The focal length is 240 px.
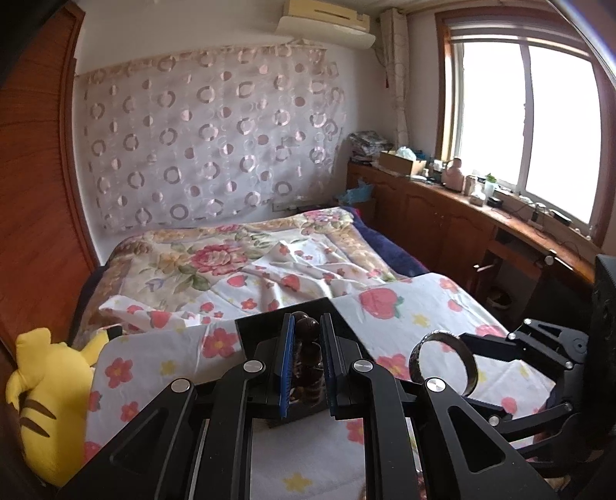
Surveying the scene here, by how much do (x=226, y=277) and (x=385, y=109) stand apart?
2146 mm

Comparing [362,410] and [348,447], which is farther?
[348,447]

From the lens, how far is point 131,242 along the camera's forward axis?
999 millimetres

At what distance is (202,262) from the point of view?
96.8cm

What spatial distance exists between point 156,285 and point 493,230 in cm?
166.3

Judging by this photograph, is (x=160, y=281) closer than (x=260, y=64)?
Yes

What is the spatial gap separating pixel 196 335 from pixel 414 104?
2.328 metres

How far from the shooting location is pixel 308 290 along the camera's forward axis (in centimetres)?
80.5

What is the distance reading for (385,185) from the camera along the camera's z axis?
178.4 centimetres

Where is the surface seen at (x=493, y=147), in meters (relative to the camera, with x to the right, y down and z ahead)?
(1.431, -0.878, 1.243)

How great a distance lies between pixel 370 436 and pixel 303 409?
0.185 m

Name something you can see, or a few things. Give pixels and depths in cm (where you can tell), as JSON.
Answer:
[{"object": "box", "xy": [253, 327], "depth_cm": 28.3}, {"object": "beads", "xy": [307, 358], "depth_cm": 11.6}, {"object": "yellow plush", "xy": [50, 400]}]

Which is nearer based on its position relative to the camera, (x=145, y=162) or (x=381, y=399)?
(x=381, y=399)

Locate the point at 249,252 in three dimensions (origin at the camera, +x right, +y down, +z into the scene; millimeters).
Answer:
(-266, -44, 1064)

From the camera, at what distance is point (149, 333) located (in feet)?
1.002

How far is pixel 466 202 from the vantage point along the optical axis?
1188 mm

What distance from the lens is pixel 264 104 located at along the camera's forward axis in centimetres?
159.4

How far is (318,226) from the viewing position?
129.9cm
